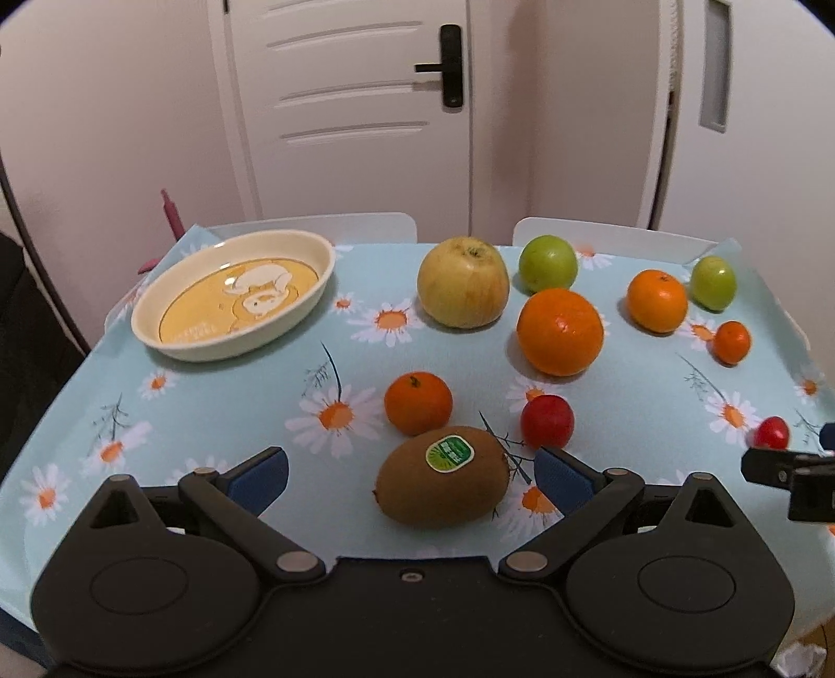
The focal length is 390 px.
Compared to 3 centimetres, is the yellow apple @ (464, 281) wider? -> yes
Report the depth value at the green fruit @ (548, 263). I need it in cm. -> The green fruit @ (548, 263) sits about 30.2 centimetres away.
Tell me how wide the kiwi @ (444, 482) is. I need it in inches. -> About 2.6 inches across.
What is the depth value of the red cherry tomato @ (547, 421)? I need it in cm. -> 19.9 centimetres.
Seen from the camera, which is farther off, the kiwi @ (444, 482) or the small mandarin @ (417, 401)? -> Farther: the small mandarin
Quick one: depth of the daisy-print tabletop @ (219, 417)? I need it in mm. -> Around 240 millimetres.
